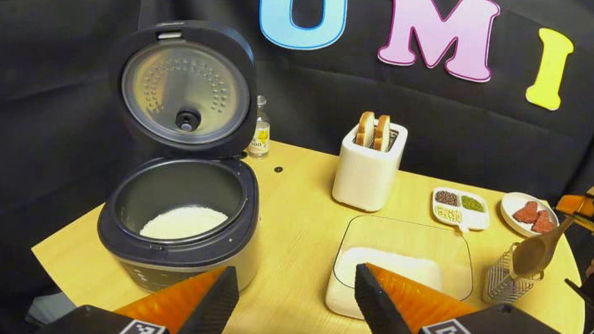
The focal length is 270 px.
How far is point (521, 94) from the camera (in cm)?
60.4
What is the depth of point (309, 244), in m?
0.49
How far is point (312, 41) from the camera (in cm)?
76.4
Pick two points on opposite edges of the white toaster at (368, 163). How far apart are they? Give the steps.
Actual size ≈ 12.9 cm
Opposite edges: (340, 155), (397, 171)
Apparent size = √((397 - 340)² + (171 - 155)²) = 59 px
